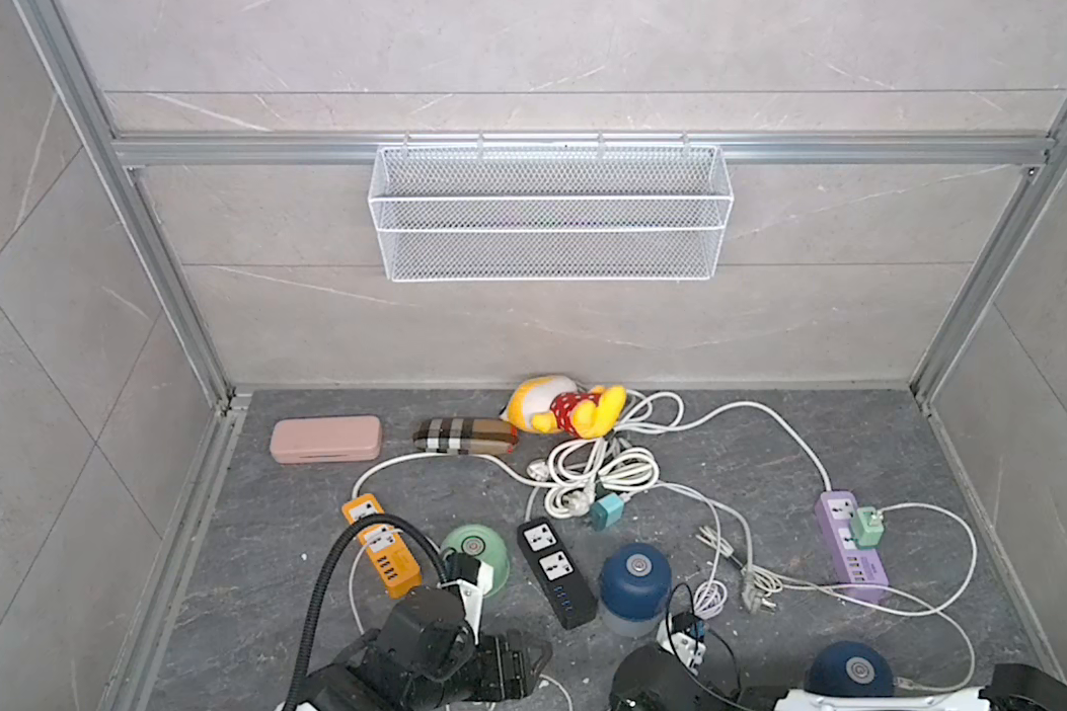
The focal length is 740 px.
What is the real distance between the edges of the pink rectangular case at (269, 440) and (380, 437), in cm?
17.2
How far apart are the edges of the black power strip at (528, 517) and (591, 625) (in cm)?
16.8
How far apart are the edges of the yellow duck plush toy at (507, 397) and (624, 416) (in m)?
0.191
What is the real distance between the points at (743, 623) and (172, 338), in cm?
93.6
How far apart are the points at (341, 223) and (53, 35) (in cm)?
36.7
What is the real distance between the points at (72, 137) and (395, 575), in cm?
66.7
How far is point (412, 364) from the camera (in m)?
1.236
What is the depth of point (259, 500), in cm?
109.4
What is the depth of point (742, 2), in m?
0.818
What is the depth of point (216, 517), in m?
1.076
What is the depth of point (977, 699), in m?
0.493
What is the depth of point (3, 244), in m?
0.774
